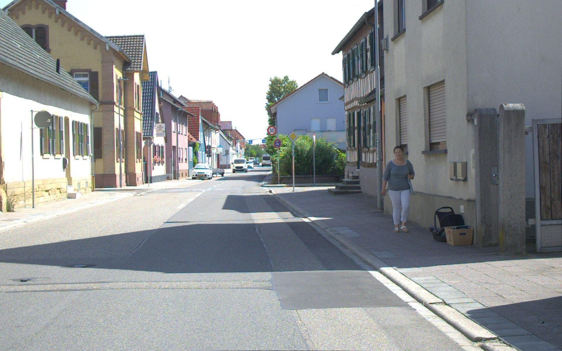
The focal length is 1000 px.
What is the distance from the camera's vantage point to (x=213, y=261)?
48.5ft

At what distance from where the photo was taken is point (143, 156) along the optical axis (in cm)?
6581

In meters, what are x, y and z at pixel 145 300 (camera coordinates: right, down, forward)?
(-1.45, 1.39, 10.89)

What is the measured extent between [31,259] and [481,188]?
7.13 metres

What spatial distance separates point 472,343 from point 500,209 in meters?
7.16

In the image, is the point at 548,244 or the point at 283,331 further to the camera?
the point at 548,244

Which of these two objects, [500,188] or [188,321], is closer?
[188,321]

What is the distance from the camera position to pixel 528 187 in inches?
544

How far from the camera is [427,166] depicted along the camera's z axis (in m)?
20.4

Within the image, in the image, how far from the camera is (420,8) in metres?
20.9

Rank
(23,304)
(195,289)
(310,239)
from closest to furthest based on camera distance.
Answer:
(23,304)
(195,289)
(310,239)

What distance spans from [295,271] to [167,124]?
214 feet

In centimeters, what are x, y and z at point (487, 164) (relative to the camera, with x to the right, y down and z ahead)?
(314, -12, 1516)

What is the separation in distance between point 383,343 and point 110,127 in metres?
52.3

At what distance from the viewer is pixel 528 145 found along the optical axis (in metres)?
13.8

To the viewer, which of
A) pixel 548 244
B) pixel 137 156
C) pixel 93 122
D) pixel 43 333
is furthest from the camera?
pixel 137 156

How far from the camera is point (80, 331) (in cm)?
894

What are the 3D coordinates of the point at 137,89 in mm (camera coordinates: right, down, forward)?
(-9286, -5336, 65723)

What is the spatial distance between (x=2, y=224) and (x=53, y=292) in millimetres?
13368

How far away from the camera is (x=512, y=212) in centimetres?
1386

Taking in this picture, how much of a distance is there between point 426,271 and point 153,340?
17.5 ft

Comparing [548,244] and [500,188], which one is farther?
[500,188]

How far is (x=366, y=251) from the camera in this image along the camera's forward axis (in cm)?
1582
